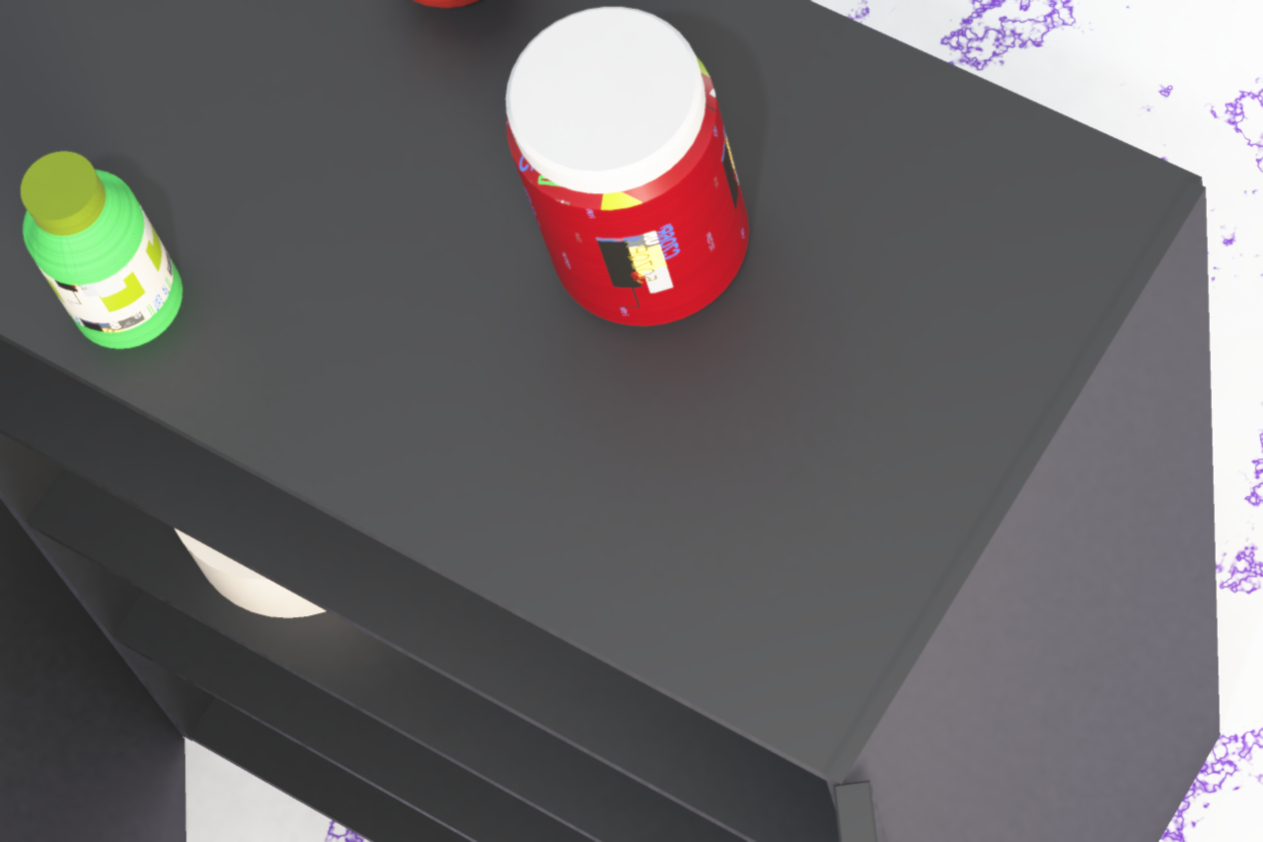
> Could you estimate how far the bottle at x=99, y=251 is from the camera?
Roughly 141 cm from the viewpoint.
> Report the depth value at pixel x=756, y=466.
It's 141 cm away.
> How far off is the jar at x=627, y=166 from the bottle at x=99, y=251?
About 22 cm apart.
> the depth at the jar at x=627, y=166?
Estimated at 134 cm.
> Checking: how far is pixel x=890, y=561 from my camera right now?
It's roughly 139 cm from the lens.
